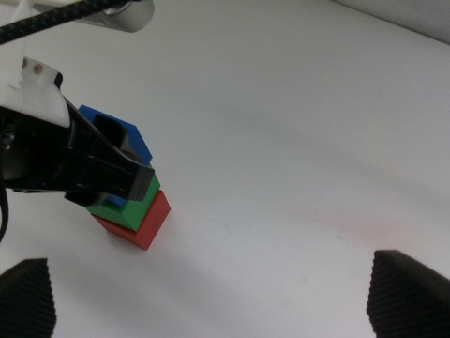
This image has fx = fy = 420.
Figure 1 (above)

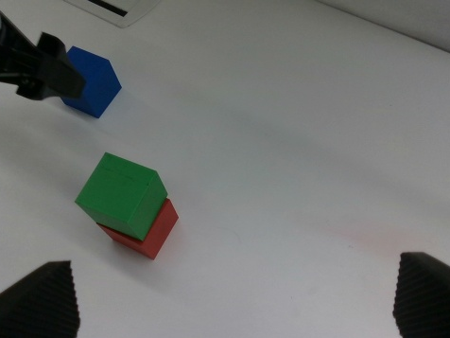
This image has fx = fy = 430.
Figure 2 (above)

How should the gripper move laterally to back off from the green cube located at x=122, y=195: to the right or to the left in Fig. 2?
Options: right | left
right

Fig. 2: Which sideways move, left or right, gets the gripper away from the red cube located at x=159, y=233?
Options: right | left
right

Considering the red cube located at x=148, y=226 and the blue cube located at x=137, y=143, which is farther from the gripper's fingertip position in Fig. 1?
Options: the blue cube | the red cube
the red cube

